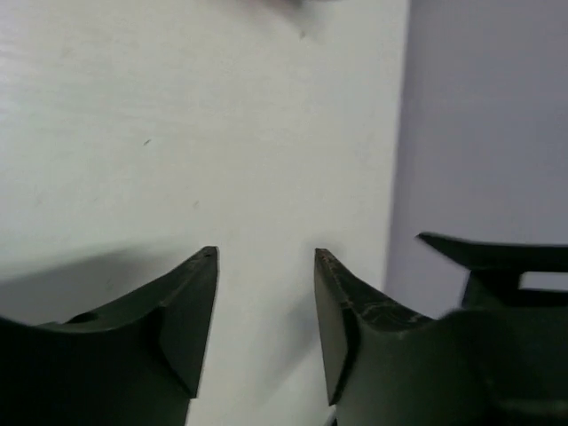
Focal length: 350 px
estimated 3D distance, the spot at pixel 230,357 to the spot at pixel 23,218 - 18.4 centimetres
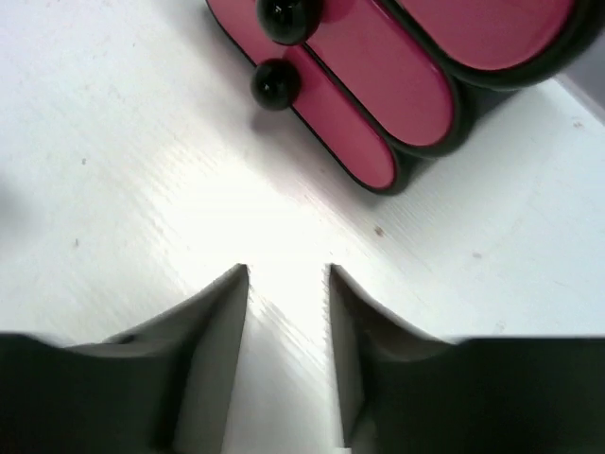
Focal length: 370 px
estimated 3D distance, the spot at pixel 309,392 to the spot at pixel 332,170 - 14.2 centimetres
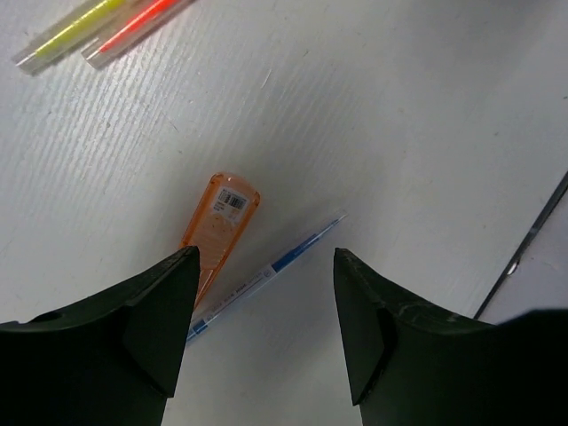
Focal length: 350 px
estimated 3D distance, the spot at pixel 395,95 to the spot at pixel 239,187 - 10.1 centimetres
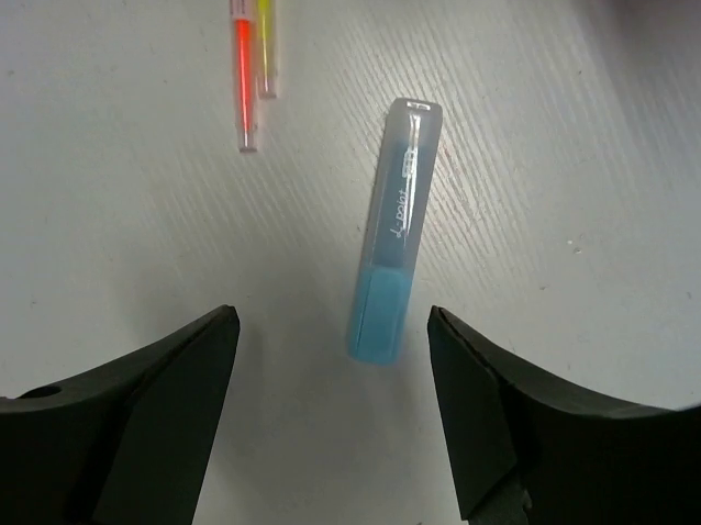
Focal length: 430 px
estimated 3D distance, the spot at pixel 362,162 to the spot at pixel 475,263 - 7.0 centimetres
